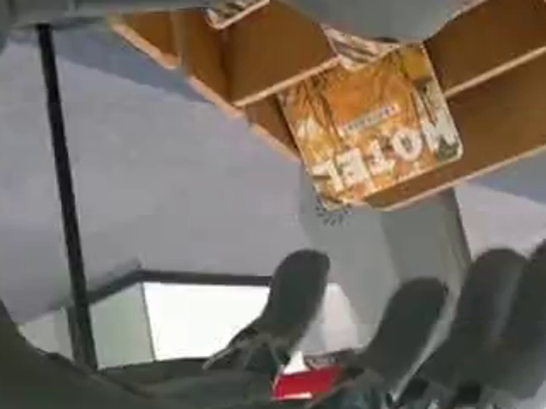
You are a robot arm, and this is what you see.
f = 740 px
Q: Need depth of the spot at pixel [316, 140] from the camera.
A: 24.0 cm or so.
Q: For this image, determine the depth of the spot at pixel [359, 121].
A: About 23.2 cm from the camera.
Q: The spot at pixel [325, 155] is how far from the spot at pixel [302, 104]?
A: Looks like 1.7 cm.
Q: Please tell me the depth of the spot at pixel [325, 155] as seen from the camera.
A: It's 24.1 cm away.
